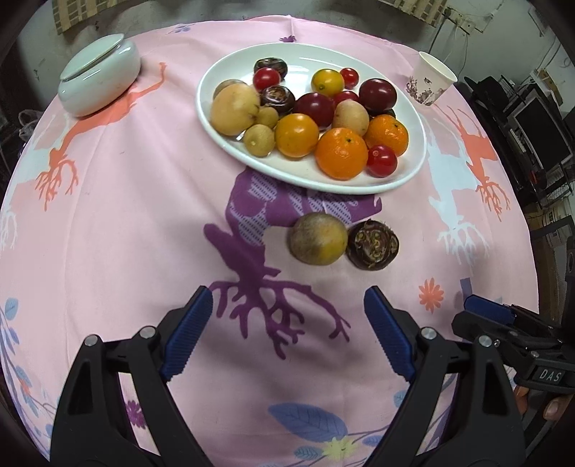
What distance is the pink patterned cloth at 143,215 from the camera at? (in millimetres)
About 157 millimetres from the camera.
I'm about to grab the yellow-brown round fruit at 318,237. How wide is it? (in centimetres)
Approximately 4.4 centimetres.
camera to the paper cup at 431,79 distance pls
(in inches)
8.4 inches, roughly.
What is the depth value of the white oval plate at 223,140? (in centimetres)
The white oval plate at 223,140 sits about 15.2 centimetres away.
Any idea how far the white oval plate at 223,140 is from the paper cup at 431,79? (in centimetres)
Roughly 30.6 centimetres in a straight line.
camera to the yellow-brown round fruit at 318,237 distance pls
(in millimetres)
The yellow-brown round fruit at 318,237 sits about 148 millimetres away.
